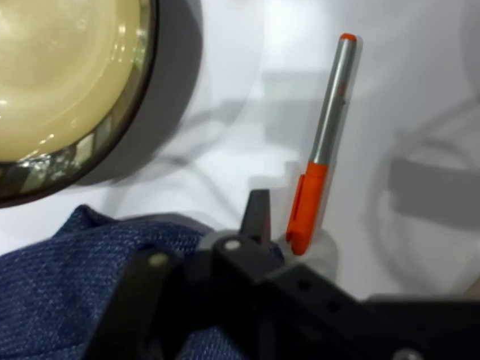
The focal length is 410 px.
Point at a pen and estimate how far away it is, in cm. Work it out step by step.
Pixel: (331, 116)
Edge pixels: (294, 253), (348, 33)
Span in pixels = sqrt((348 - 294)**2 + (253 - 33)**2) = 227 px
Real span ~ 14.0 cm
Depth = focal length * real span / span in pixels = 410 * 14.0 / 227 = 25.3 cm
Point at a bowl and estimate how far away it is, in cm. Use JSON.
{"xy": [28, 60], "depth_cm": 22.9}
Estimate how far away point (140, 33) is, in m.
0.20
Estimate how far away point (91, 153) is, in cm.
19.8
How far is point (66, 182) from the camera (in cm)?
19.8
